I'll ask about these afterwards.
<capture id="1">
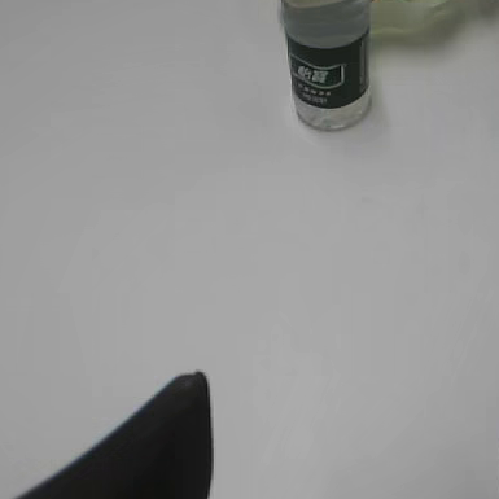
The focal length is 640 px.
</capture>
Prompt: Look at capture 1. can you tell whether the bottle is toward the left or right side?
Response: Right.

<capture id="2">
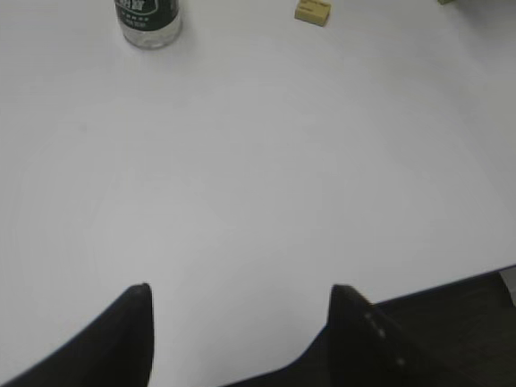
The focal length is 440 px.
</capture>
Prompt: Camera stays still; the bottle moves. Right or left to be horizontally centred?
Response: Right.

